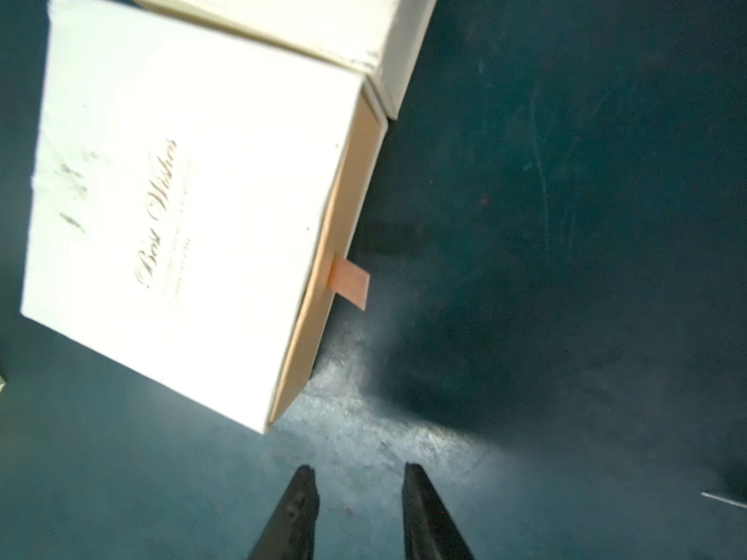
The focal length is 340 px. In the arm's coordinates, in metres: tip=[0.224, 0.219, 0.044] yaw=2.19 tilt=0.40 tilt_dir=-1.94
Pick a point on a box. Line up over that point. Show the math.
Box: pixel (210, 139)
Where the gripper would land: (367, 427)
Offset right in the picture ≈ -0.037 m
Offset up in the picture ≈ 0.090 m
Picture right, in the arm's axes = (cos(yaw), sin(yaw)) = (cos(2.19), sin(2.19)) = (-0.580, 0.814)
Picture up, in the arm's axes = (-sin(yaw), cos(yaw)) = (-0.814, -0.580)
Move = offset right × picture right + offset up × picture up = -0.037 × (-0.580, 0.814) + 0.090 × (-0.814, -0.580) = (-0.052, -0.082) m
Target = tip + move = (0.224, 0.219) + (-0.052, -0.082) = (0.172, 0.137) m
Length of the move = √((-0.052)² + (-0.082)²) = 0.097 m
Lined up already (within 0.02 m)? 0.097 ≥ 0.02, so no
